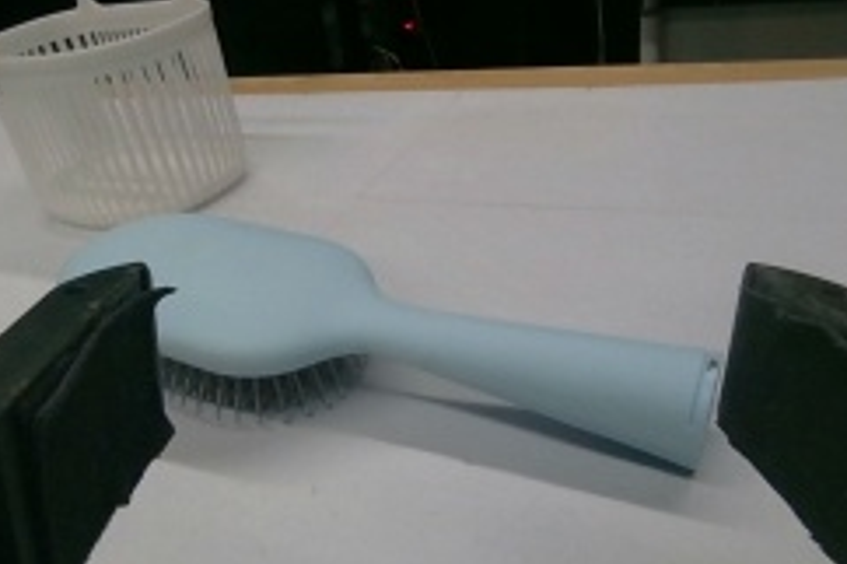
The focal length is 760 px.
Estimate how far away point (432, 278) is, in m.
0.302
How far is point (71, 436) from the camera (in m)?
0.075
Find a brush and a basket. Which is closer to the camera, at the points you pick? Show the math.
Brush: at (274, 317), depth ≈ 23.0 cm
Basket: at (99, 75), depth ≈ 34.3 cm
Depths: 23.0 < 34.3
Closer to the camera: brush
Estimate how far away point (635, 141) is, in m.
0.373
